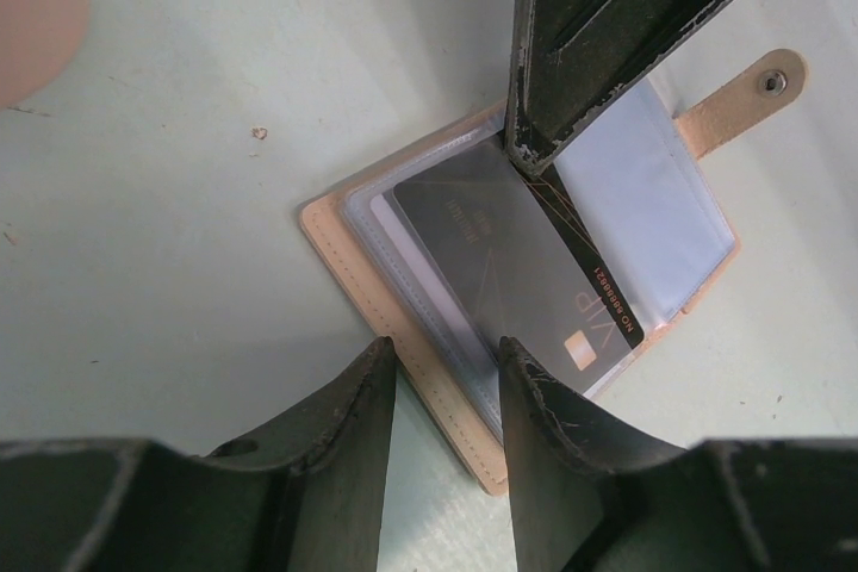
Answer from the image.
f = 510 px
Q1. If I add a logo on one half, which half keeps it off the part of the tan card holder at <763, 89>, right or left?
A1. Left

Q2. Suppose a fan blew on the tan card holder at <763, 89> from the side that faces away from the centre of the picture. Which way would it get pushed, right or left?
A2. Left

